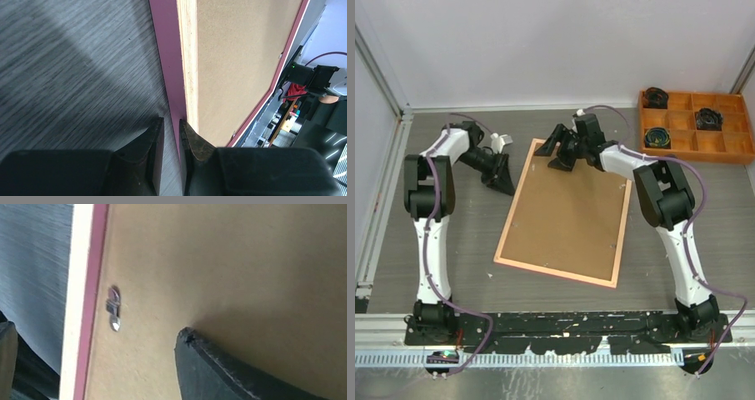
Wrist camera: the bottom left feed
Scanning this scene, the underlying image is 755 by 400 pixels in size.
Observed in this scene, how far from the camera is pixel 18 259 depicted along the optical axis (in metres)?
0.281

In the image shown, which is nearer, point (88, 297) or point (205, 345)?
point (205, 345)

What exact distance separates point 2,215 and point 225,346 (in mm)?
223

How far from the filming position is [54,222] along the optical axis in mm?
227

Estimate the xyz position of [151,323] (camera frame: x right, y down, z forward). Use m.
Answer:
(-0.010, 0.009, 0.167)

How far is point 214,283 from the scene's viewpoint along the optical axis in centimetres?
13.7

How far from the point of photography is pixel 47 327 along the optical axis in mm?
275

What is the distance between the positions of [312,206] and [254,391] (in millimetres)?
52

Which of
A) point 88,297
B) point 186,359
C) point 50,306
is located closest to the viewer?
point 186,359

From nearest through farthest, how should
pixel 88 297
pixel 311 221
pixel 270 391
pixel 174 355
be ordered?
pixel 270 391, pixel 311 221, pixel 174 355, pixel 88 297

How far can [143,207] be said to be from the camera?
15.1 centimetres

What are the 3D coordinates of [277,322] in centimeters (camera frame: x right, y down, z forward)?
(3.0, 0.6, 12.4)

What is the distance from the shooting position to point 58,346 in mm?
268

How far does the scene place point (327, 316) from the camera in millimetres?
112

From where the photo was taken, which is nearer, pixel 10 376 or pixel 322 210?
pixel 322 210

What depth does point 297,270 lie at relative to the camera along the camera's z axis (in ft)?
0.377

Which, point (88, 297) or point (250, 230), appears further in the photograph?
point (88, 297)

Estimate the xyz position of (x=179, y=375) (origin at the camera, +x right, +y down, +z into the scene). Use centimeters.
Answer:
(0.2, 2.6, 14.2)

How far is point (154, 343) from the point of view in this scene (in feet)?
0.552

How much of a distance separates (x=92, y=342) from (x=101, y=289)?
35 mm

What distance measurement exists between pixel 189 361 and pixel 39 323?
190mm

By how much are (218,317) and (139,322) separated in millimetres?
45

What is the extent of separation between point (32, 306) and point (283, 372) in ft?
0.694
